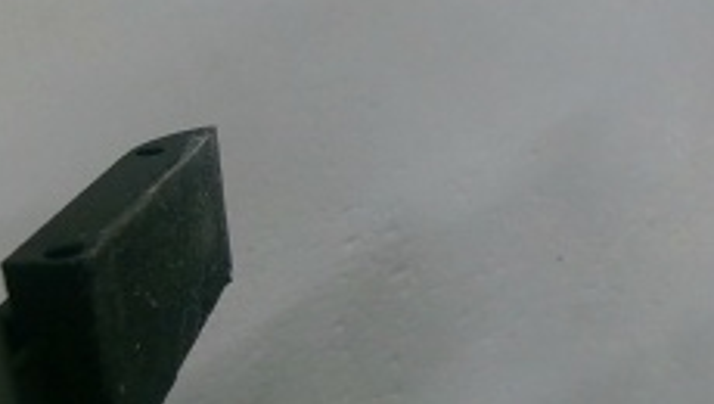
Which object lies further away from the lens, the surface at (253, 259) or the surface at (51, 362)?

The surface at (253, 259)

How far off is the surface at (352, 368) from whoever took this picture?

135mm

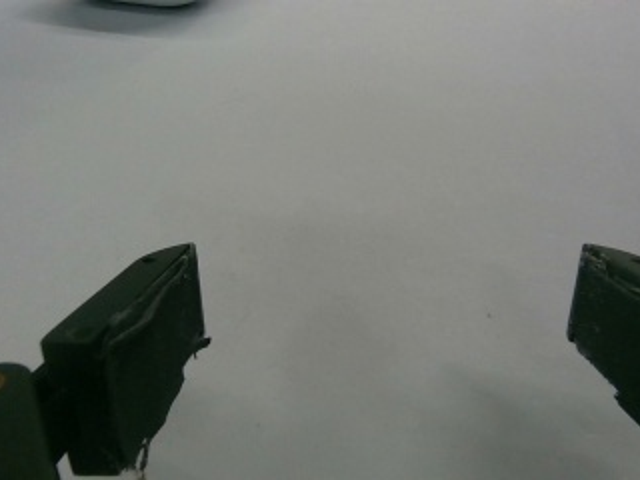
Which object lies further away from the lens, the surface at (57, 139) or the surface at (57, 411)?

The surface at (57, 139)

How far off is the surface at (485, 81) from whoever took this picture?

216mm

